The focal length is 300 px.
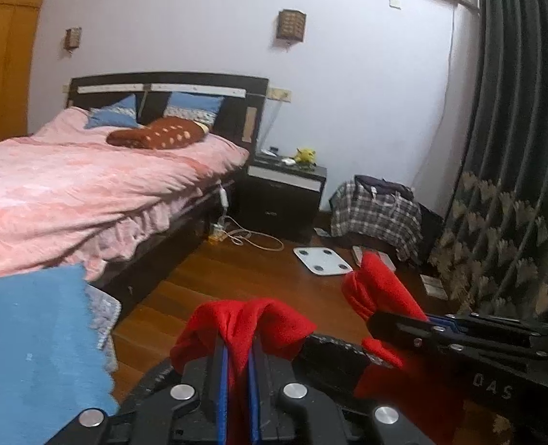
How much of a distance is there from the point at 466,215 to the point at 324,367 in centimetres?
161.5

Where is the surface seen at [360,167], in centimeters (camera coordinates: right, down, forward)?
(61.7, -39.7, 202.1)

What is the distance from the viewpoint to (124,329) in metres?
0.908

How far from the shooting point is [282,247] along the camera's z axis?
1.797 metres

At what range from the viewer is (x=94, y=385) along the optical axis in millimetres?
238

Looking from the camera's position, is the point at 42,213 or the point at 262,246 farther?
the point at 262,246

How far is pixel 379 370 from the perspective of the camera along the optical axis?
15.3 cm

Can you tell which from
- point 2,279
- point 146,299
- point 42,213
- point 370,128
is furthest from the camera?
point 370,128

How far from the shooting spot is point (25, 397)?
18.1 centimetres

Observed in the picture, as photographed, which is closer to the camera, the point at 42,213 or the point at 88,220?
the point at 42,213

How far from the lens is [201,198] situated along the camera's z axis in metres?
1.452

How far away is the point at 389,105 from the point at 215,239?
1.512m

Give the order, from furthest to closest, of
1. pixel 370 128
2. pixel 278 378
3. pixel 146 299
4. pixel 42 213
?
pixel 370 128 → pixel 146 299 → pixel 42 213 → pixel 278 378

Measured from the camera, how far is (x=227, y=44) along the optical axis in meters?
1.910

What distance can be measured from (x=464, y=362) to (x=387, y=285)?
8.4 cm

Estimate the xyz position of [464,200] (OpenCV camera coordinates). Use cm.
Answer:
(119.3, -17.2, 155.9)

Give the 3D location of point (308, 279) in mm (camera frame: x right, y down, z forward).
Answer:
(182, 292, 1513)

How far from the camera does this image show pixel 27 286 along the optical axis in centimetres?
33.4

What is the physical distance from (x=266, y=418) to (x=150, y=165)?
119.4cm

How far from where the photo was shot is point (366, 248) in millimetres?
1929

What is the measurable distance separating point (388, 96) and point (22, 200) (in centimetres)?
212.0

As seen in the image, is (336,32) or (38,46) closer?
(336,32)

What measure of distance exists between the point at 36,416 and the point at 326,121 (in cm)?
211.2
